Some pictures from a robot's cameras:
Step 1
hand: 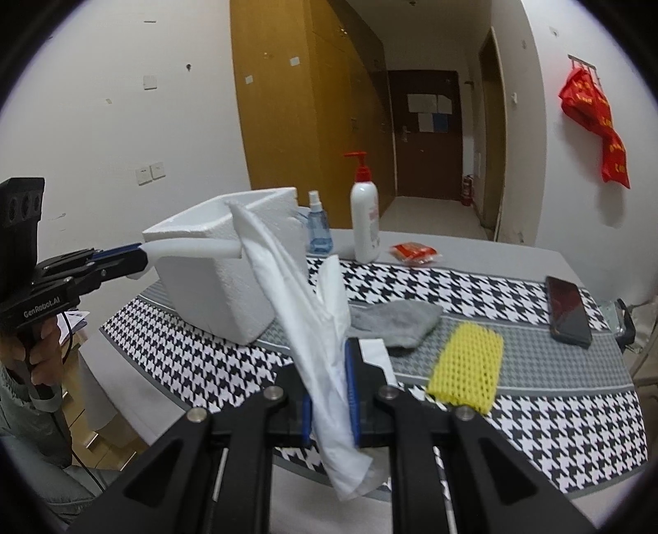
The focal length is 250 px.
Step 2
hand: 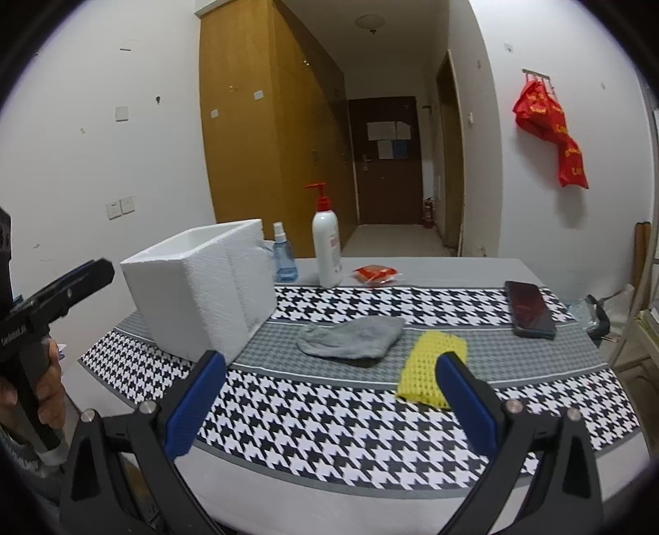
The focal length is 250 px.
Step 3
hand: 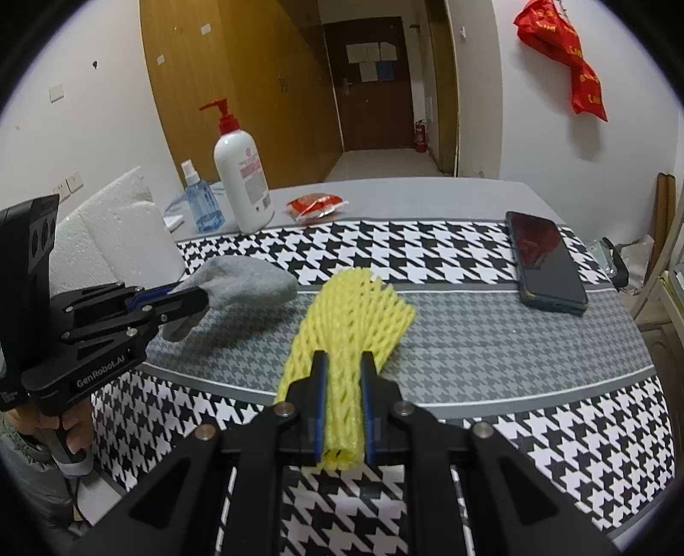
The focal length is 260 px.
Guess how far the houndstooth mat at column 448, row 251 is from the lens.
26.0 cm

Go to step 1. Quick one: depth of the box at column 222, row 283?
25.4 cm

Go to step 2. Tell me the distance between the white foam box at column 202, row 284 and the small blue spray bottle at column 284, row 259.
27.6 cm

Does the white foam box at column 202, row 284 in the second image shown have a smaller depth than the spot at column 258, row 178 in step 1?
yes

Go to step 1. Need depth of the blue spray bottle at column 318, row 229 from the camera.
50.0 cm

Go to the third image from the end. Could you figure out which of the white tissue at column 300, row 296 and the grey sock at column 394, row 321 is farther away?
the grey sock

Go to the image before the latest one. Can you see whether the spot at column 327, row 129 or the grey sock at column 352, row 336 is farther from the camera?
the spot at column 327, row 129

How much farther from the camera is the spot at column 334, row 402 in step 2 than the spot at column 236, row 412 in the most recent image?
8.6 cm

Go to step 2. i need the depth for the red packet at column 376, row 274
47.4 cm

